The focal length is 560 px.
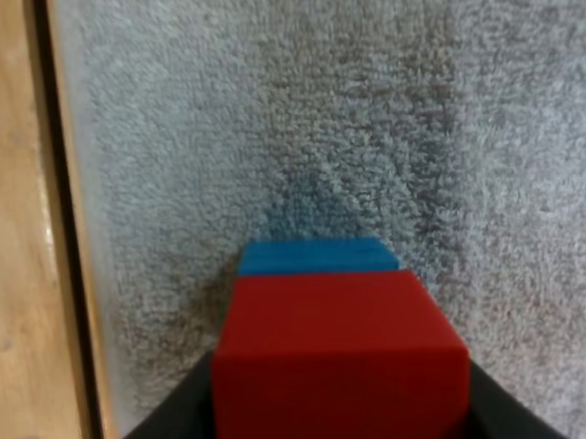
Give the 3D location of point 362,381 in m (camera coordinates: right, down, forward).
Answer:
(0.009, 0.023, 0.083)

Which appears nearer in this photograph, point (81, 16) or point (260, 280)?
point (260, 280)

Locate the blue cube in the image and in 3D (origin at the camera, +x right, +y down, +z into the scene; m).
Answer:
(318, 256), at (0.005, 0.007, 0.139)

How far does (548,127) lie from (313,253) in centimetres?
8.7

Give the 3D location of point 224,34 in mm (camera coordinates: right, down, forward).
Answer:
(-22, -56, 162)

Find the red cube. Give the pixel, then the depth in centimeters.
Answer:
[341, 352], 8.3 centimeters

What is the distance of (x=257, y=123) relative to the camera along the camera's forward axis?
0.17 meters

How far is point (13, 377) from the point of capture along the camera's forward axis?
0.568ft

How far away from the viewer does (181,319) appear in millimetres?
174

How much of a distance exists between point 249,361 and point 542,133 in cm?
13.1

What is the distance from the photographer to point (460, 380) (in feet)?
0.28

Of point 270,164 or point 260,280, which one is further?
point 270,164

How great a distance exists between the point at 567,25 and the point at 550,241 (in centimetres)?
6.6

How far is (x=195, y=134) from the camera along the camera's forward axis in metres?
0.17

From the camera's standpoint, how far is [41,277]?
6.67 inches

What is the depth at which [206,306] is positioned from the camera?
0.17 meters

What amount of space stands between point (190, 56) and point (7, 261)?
0.08 m

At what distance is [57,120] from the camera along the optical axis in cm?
16.7

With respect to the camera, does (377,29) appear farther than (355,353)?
Yes
